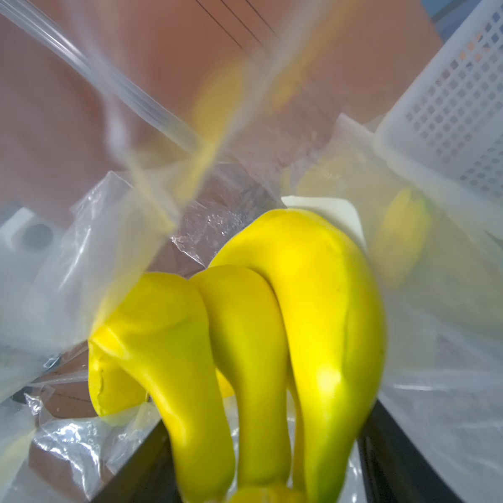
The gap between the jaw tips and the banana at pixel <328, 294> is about 4.6 cm.
